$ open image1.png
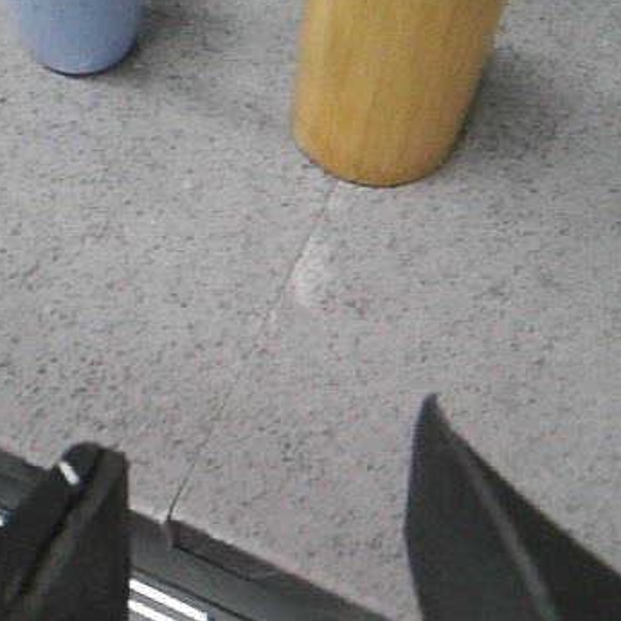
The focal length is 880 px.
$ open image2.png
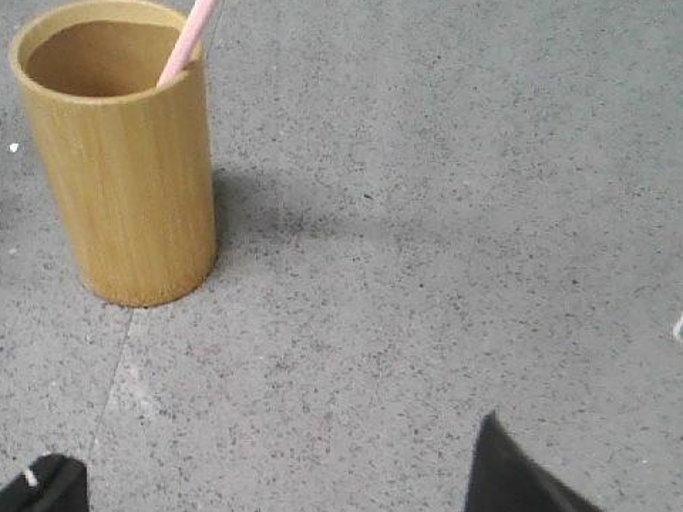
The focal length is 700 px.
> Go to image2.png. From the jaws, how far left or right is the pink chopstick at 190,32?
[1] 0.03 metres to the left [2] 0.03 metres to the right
[1]
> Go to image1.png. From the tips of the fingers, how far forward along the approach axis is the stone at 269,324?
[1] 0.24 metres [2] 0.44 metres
[1]
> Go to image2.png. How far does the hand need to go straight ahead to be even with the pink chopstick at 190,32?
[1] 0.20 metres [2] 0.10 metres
[1]
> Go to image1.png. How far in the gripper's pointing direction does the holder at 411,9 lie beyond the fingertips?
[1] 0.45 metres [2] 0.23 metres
[2]
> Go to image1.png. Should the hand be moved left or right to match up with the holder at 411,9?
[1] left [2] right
[2]
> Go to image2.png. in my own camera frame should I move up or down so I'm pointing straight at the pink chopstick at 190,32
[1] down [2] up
[2]
